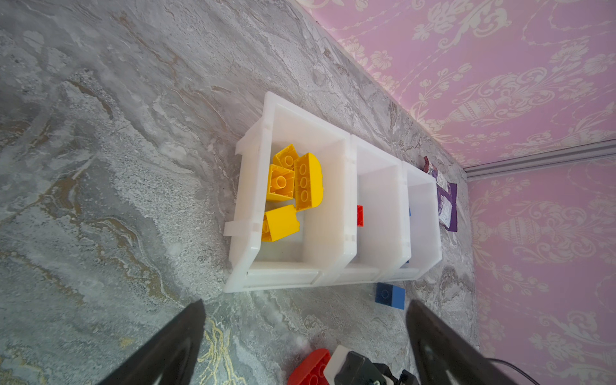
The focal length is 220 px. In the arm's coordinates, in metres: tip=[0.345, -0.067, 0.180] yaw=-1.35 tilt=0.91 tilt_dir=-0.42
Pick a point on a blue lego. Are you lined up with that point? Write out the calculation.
Blue lego: at (390, 294)
Spot straight below the gripper: (203, 271)
Error right in the image ≈ 0.291 m
Error up in the image ≈ -0.056 m
Image right, in the arm's axes = (cos(yaw), sin(yaw)) = (cos(-1.35), sin(-1.35)) = (0.219, -0.976)
Image up, in the arm's axes = (-sin(yaw), cos(yaw)) = (0.976, 0.219)
Move = error right × image right + error up × image up = 0.291 × (0.219, -0.976) + (-0.056) × (0.976, 0.219) = (0.009, -0.296) m
Target = tip + move = (0.345, -0.067) + (0.009, -0.296) = (0.354, -0.363) m
Distance to move = √(0.009² + (-0.296)²) = 0.296 m
Lined up (within 0.02 m)? 0.296 ≥ 0.02, so no
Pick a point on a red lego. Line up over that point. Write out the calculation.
Red lego: at (321, 357)
Spot straight below the gripper: (203, 271)
Error right in the image ≈ 0.140 m
Error up in the image ≈ -0.103 m
Image right, in the arm's axes = (cos(yaw), sin(yaw)) = (cos(-1.35), sin(-1.35)) = (0.219, -0.976)
Image up, in the arm's axes = (-sin(yaw), cos(yaw)) = (0.976, 0.219)
Move = error right × image right + error up × image up = 0.140 × (0.219, -0.976) + (-0.103) × (0.976, 0.219) = (-0.070, -0.159) m
Target = tip + move = (0.345, -0.067) + (-0.070, -0.159) = (0.275, -0.226) m
Distance to move = √((-0.070)² + (-0.159)²) = 0.174 m
Lined up before moving (within 0.02 m)? 0.174 ≥ 0.02, so no
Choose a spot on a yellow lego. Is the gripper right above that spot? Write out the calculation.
Yellow lego: at (281, 223)
Spot straight below the gripper: (203, 271)
Error right in the image ≈ 0.070 m
Error up in the image ≈ 0.047 m
Image right, in the arm's axes = (cos(yaw), sin(yaw)) = (cos(-1.35), sin(-1.35)) = (0.219, -0.976)
Image up, in the arm's axes = (-sin(yaw), cos(yaw)) = (0.976, 0.219)
Move = error right × image right + error up × image up = 0.070 × (0.219, -0.976) + 0.047 × (0.976, 0.219) = (0.061, -0.058) m
Target = tip + move = (0.345, -0.067) + (0.061, -0.058) = (0.406, -0.125) m
Distance to move = √(0.061² + (-0.058)²) = 0.084 m
Lined up (within 0.02 m)? 0.084 ≥ 0.02, so no
